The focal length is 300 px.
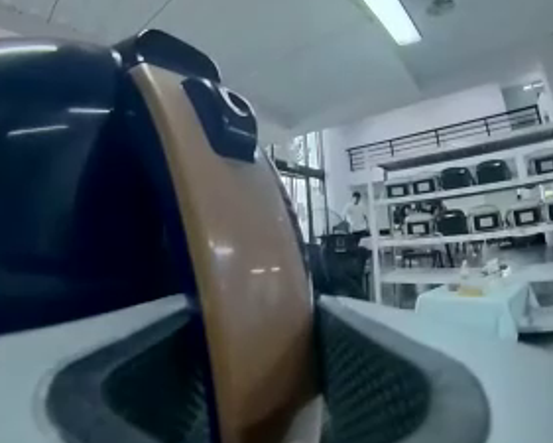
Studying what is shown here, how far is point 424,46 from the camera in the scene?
2403mm

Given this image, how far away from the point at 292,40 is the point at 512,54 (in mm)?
2452

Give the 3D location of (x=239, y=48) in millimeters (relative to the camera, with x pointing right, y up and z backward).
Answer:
(-347, 1560, -2381)

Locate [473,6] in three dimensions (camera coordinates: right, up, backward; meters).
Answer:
(1.682, 1.690, -1.784)

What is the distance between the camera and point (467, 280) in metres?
2.002

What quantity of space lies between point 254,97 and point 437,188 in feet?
7.613

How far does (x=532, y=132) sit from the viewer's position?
2.142 metres

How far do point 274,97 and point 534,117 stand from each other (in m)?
7.064

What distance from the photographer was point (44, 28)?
1.708 m

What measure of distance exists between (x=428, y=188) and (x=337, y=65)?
1.536 meters

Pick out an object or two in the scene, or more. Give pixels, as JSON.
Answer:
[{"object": "brown handle band", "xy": [241, 241]}]

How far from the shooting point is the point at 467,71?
2.741 m

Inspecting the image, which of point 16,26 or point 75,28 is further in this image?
point 75,28

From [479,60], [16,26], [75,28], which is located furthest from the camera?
[479,60]

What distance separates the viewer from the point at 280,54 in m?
2.488

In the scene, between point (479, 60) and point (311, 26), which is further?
point (479, 60)

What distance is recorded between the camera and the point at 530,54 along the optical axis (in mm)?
2225

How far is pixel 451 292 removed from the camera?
2.015m
